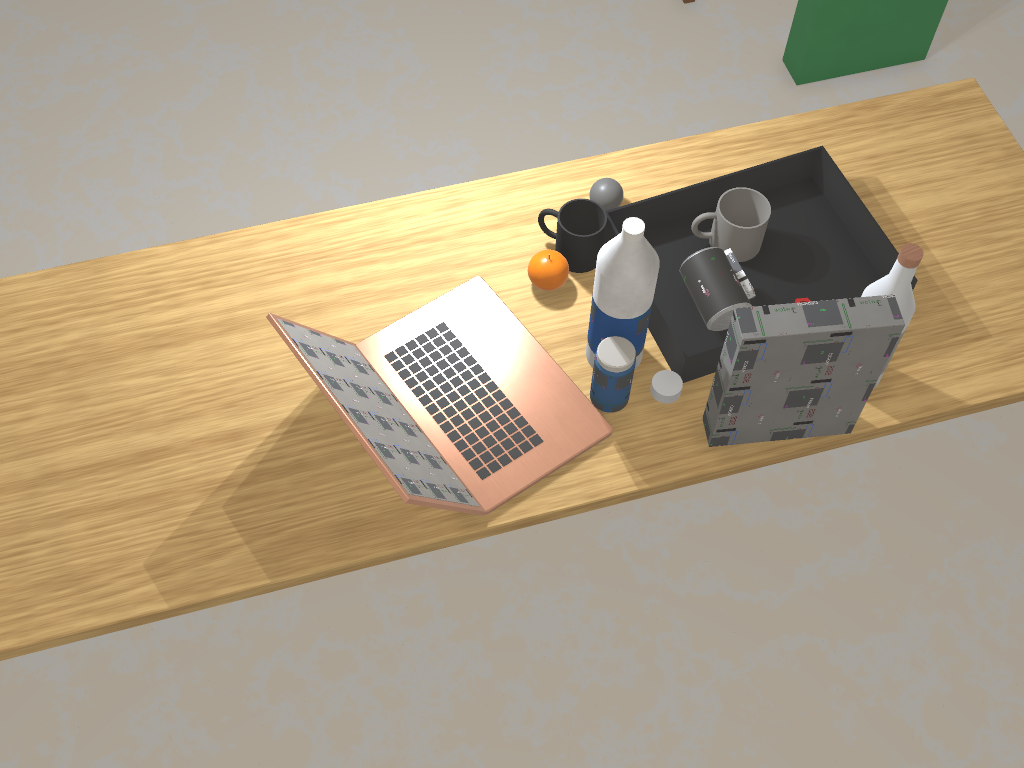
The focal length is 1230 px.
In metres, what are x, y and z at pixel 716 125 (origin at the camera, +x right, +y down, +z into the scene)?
(0.513, -0.648, 3.088)

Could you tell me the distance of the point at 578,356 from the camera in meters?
1.92

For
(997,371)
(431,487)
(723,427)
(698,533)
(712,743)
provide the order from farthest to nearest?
(698,533), (712,743), (997,371), (723,427), (431,487)

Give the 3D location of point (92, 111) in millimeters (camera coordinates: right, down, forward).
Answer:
(-1049, -681, 3080)

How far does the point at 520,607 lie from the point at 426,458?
754mm

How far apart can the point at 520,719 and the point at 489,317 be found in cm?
80.8

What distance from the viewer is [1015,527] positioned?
2510 mm

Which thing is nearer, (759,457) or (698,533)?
(759,457)

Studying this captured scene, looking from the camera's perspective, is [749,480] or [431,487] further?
[749,480]

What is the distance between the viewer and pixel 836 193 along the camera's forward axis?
205.4 centimetres

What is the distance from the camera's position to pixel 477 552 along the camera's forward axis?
2462 millimetres

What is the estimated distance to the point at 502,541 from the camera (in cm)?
247.6

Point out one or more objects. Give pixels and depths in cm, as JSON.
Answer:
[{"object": "box", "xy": [799, 368], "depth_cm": 166.9}, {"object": "mug", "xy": [740, 213], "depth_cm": 203.6}]

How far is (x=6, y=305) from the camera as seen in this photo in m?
1.95

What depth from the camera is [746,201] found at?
6.589 feet

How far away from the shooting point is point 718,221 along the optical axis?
197.0 centimetres

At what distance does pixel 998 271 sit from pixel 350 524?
1.13 m

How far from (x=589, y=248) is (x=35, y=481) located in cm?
90.3
